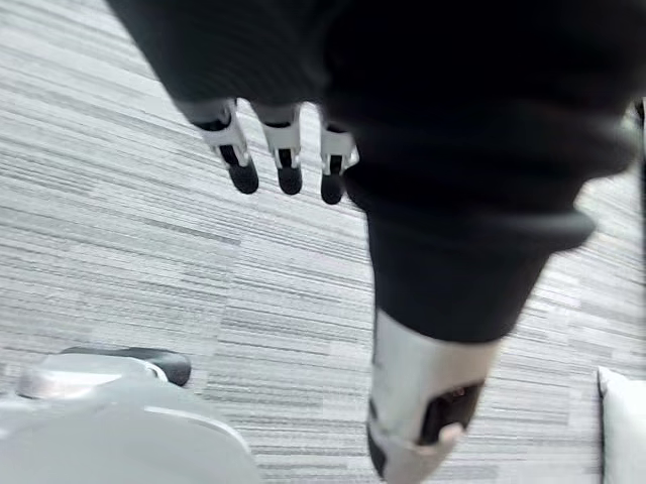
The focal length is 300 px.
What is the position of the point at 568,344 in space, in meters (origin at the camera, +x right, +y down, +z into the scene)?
(0.640, 0.249, 0.820)

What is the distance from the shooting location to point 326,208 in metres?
0.650

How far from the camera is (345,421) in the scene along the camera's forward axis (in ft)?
1.963

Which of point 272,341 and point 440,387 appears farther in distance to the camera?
point 272,341

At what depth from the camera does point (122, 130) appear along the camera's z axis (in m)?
0.560

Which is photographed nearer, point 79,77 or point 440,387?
point 440,387

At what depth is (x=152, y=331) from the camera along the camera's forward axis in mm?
520

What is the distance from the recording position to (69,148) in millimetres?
528

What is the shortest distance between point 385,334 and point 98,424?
0.185 m

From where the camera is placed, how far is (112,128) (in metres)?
0.555

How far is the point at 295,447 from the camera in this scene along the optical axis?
56.4 cm

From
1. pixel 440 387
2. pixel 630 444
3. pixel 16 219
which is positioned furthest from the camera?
pixel 630 444

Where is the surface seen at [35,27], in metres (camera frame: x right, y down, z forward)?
(-0.537, -0.409, 0.540)

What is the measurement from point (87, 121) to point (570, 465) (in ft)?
4.332

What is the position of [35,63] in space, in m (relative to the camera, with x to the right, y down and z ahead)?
(-0.525, -0.337, 0.533)

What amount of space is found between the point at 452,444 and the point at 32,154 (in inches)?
28.14

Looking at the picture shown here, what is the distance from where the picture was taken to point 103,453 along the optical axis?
149 millimetres

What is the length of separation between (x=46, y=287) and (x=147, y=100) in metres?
0.373

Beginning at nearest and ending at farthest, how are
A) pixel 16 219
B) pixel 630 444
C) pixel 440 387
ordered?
pixel 440 387 → pixel 16 219 → pixel 630 444

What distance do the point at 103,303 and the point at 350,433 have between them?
50.3 centimetres

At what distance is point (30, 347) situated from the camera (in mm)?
461

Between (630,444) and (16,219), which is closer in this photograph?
(16,219)

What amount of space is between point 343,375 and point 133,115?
63.9 centimetres
